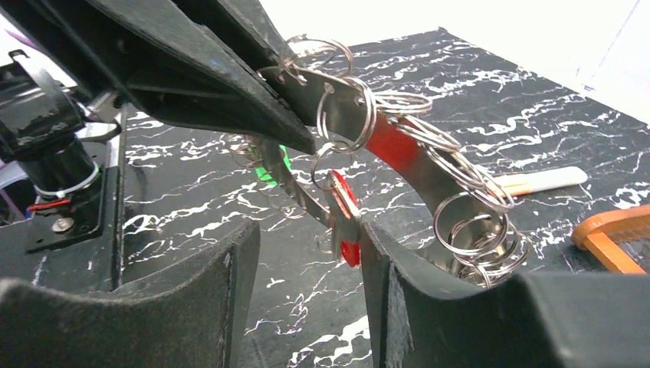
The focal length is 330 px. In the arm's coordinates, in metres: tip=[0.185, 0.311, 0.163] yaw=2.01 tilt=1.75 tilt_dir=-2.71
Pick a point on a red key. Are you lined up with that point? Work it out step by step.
Red key: at (349, 207)
Spot straight below the gripper: (308, 226)
Gap right in the picture ≈ 0.017 m
Gap up in the picture ≈ -0.013 m (as if seen from straight overhead; perspective puts the point's pixel above the landing spot)
Picture right, in the arm's axes = (cos(yaw), sin(yaw)) = (cos(2.01), sin(2.01)) = (-0.425, 0.905)
Picture up, in the arm's axes = (-sin(yaw), cos(yaw)) = (-0.905, -0.425)
Move = gap right × picture right + gap up × picture up = 0.017 × (-0.425, 0.905) + (-0.013) × (-0.905, -0.425) = (0.005, 0.021) m
New position = tip + move = (0.185, 0.311) + (0.005, 0.021) = (0.190, 0.332) m
Length of the move = √(0.005² + 0.021²) = 0.022 m
Lined up (within 0.02 m)? 0.022 ≥ 0.02, so no
